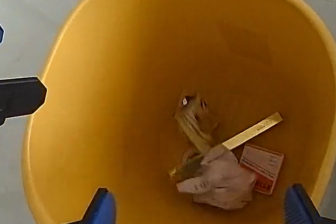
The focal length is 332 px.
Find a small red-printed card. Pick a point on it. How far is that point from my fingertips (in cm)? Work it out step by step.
Where the fingertips would meet: at (205, 199), depth ≈ 12.9 cm
Small red-printed card: at (263, 165), depth ≈ 37.3 cm
Ahead = object depth − fingertip depth = 37.3 − 12.9 = 24.4 cm
Right of the fingertips ≈ 6.7 cm
Down from the fingertips ≈ 2.9 cm
Straight-line distance = √(ahead² + right² + down²) = √(24.4² + 6.7² + 2.9²) = 25.5 cm
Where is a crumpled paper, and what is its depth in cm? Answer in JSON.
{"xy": [222, 177], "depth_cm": 37.8}
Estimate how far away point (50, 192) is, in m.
0.233
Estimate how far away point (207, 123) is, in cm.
40.0
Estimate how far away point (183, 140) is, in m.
0.420
